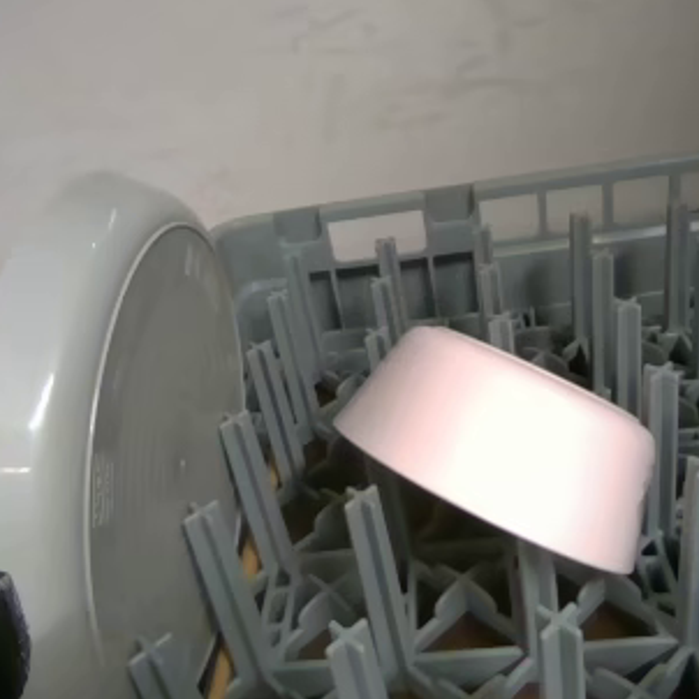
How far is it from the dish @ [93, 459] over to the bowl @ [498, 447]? The direct distance between the dish @ [93, 459] and the bowl @ [498, 447] works out to 12.0 centimetres.
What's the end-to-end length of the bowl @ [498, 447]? Measured end to end, the bowl @ [498, 447] is approximately 10.5 centimetres.
